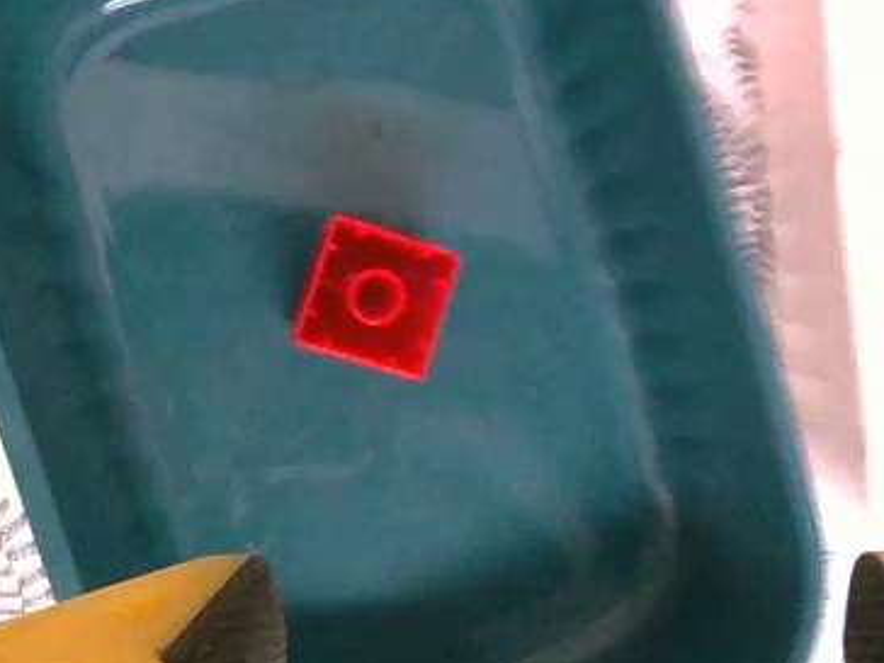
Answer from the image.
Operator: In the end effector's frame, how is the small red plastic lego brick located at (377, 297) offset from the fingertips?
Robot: Left: 1.7in, down: 1.5in, forward: 5.2in.
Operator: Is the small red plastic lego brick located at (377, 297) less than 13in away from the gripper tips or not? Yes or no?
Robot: Yes.
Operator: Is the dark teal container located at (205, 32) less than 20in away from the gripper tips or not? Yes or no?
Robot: Yes.
